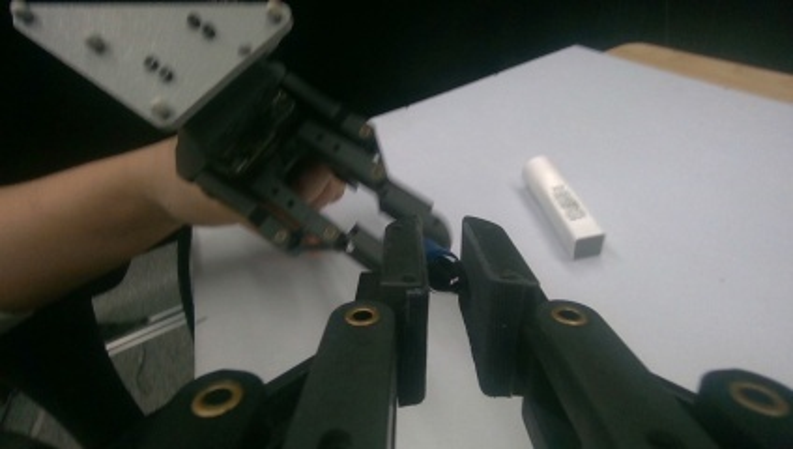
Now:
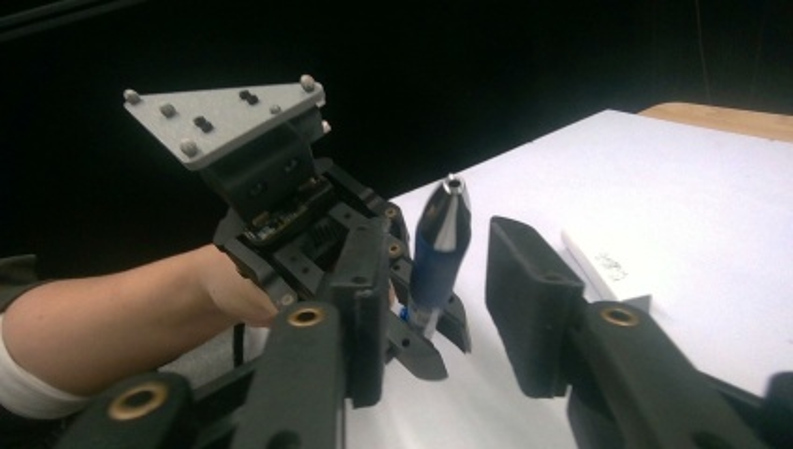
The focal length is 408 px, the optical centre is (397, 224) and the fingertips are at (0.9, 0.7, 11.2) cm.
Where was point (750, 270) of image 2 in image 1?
[695, 213]
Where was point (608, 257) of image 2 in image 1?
[568, 195]
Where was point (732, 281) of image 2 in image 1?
[678, 222]
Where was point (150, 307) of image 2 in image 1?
[85, 220]
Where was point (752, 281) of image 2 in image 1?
[696, 223]
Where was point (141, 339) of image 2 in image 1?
[78, 249]
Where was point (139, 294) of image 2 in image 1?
[67, 207]
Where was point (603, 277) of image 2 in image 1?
[561, 217]
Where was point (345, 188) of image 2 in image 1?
[311, 105]
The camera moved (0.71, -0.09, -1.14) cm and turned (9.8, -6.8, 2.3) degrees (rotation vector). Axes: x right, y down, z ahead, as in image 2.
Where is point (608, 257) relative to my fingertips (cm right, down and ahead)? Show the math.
Same point in image 1: (568, 195)
Lens distortion: small
Corrected for the turn = (568, 195) rotated by (-9.8, 6.8, -2.3) degrees = (629, 257)
Disparity in x = 629 - 608 = 21 px
Pixels from centre = 629 - 397 = 232 px
Depth = (focal length * move right - pixels from centre * move ahead) / disparity = (408 * 0.71 - 232 * (-1.14)) / 21 = (289.68 - (-264.48)) / 21 = 554.16 / 21 = 26.4 cm
Right of the camera: about 13.8 cm
Down from the camera: about 2.1 cm
From the fingertips = (right, down, depth) - fingertips = (13.8, 2.1, 26.4) - (0.9, 0.7, 11.2) = (12.9, 1.4, 15.2) cm
Would closing now pinch that exact spot? no
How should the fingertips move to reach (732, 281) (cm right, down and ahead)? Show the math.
Same point in image 1: (678, 222)
Lens distortion: small
Corrected for the turn = (678, 222) rotated by (-9.8, 6.8, -2.3) degrees = (761, 282)
Disparity in x = 761 - 732 = 29 px
Pixels from centre = 761 - 397 = 364 px
Depth = (focal length * move right - pixels from centre * move ahead) / disparity = (408 * 0.71 - 364 * (-1.14)) / 29 = (289.68 - (-414.96)) / 29 = 704.64 / 29 = 24.3 cm
Right of the camera: about 20.2 cm
Down from the camera: about 3.5 cm
From the fingertips = (right, down, depth) - fingertips = (20.2, 3.5, 24.3) - (0.9, 0.7, 11.2) = (19.3, 2.8, 13.1) cm
Would closing now pinch that exact spot? no
